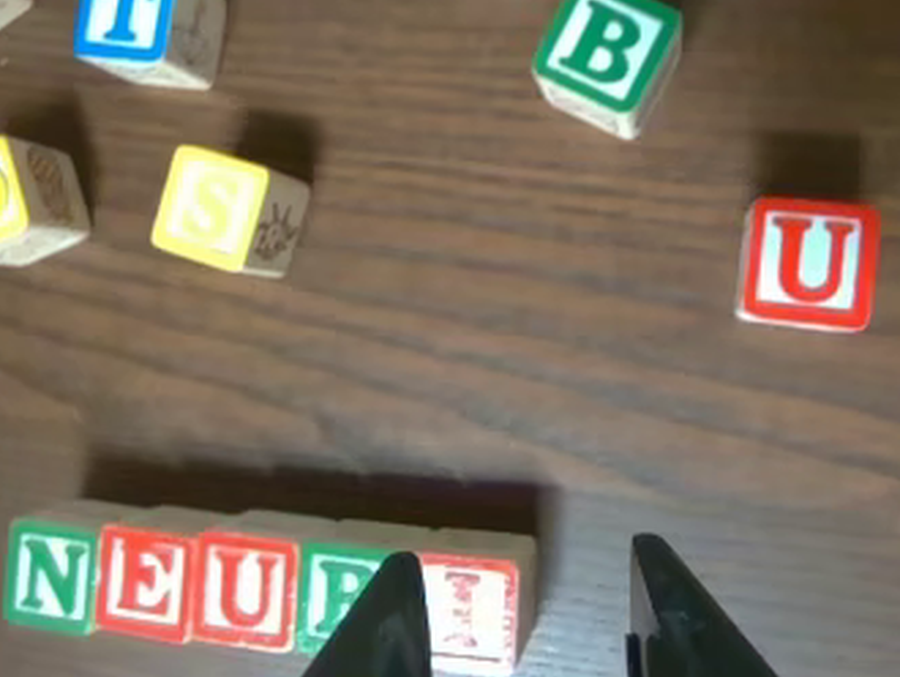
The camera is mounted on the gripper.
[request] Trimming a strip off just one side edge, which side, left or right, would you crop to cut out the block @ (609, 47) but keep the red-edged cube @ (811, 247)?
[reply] left
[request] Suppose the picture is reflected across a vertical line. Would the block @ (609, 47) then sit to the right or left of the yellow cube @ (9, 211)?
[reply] left
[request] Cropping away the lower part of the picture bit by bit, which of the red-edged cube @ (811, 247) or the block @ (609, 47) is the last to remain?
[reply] the block
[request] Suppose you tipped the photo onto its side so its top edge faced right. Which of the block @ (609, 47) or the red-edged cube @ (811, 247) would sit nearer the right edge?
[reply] the block
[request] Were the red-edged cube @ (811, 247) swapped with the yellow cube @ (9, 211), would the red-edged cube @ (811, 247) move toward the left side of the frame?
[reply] yes
